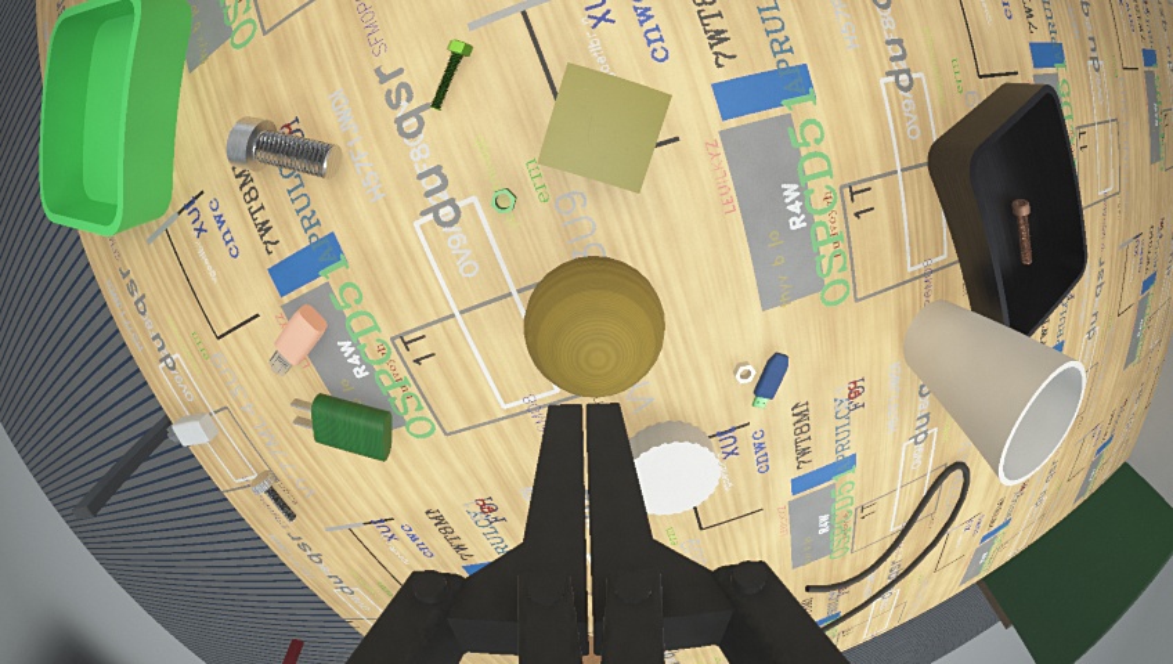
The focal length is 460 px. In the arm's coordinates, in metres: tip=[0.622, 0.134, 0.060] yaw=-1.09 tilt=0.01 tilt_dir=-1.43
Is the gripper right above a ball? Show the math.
Ball: at (594, 327)
Going straight down, the gripper lands at: (580, 310)
Offset right in the picture ≈ 0.004 m
Offset up in the picture ≈ -0.005 m
Picture right, in the arm's axes = (cos(yaw), sin(yaw)) = (cos(-1.09), sin(-1.09)) = (0.462, -0.887)
Picture up, in the arm's axes = (-sin(yaw), cos(yaw)) = (0.887, 0.462)
Move = offset right × picture right + offset up × picture up = 0.004 × (0.462, -0.887) + (-0.005) × (0.887, 0.462) = (-0.003, -0.006) m
New position = tip + move = (0.622, 0.134) + (-0.003, -0.006) = (0.619, 0.128) m
Distance to move = √((-0.003)² + (-0.006)²) = 0.007 m
Lined up (within 0.02 m)? 0.007 < 0.02, so yes
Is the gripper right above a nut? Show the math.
Nut: at (495, 204)
Going straight down, the gripper lands at: (580, 310)
Offset right in the picture ≈ -0.034 m
Offset up in the picture ≈ 0.031 m
Picture right, in the arm's axes = (cos(yaw), sin(yaw)) = (cos(-1.09), sin(-1.09)) = (0.462, -0.887)
Picture up, in the arm's axes = (-sin(yaw), cos(yaw)) = (0.887, 0.462)
Move = offset right × picture right + offset up × picture up = -0.034 × (0.462, -0.887) + 0.031 × (0.887, 0.462) = (0.012, 0.044) m
New position = tip + move = (0.622, 0.134) + (0.012, 0.044) = (0.634, 0.178) m
Distance to move = √(0.012² + 0.044²) = 0.046 m
Lined up (within 0.02 m)? 0.046 ≥ 0.02, so no
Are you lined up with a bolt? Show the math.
Bolt: at (450, 69)
Going straight down, the gripper lands at: (580, 310)
Offset right in the picture ≈ -0.051 m
Offset up in the picture ≈ 0.091 m
Picture right, in the arm's axes = (cos(yaw), sin(yaw)) = (cos(-1.09), sin(-1.09)) = (0.462, -0.887)
Picture up, in the arm's axes = (-sin(yaw), cos(yaw)) = (0.887, 0.462)
Move = offset right × picture right + offset up × picture up = -0.051 × (0.462, -0.887) + 0.091 × (0.887, 0.462) = (0.057, 0.087) m
New position = tip + move = (0.622, 0.134) + (0.057, 0.087) = (0.679, 0.221) m
Distance to move = √(0.057² + 0.087²) = 0.104 m
Lined up (within 0.02 m)? 0.104 ≥ 0.02, so no
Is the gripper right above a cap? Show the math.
Cap: at (674, 466)
Going straight down, the gripper lands at: (580, 310)
Offset right in the picture ≈ 0.047 m
Offset up in the picture ≈ -0.100 m
Picture right, in the arm's axes = (cos(yaw), sin(yaw)) = (cos(-1.09), sin(-1.09)) = (0.462, -0.887)
Picture up, in the arm's axes = (-sin(yaw), cos(yaw)) = (0.887, 0.462)
Move = offset right × picture right + offset up × picture up = 0.047 × (0.462, -0.887) + (-0.100) × (0.887, 0.462) = (-0.067, -0.088) m
New position = tip + move = (0.622, 0.134) + (-0.067, -0.088) = (0.555, 0.046) m
Distance to move = √((-0.067)² + (-0.088)²) = 0.111 m
Lined up (within 0.02 m)? 0.111 ≥ 0.02, so no
